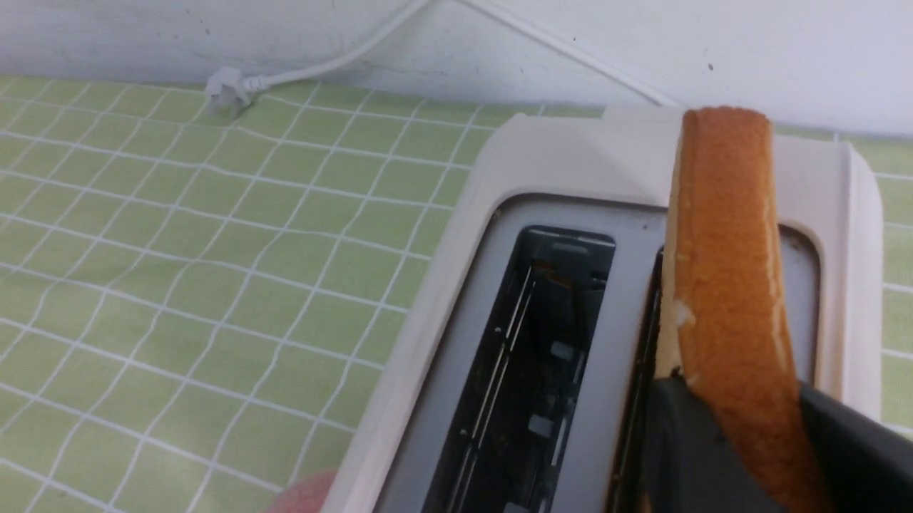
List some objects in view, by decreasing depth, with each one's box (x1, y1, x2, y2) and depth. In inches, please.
1. white power plug: [204, 67, 269, 117]; 22.7 in
2. white toaster: [322, 107, 882, 513]; 7.2 in

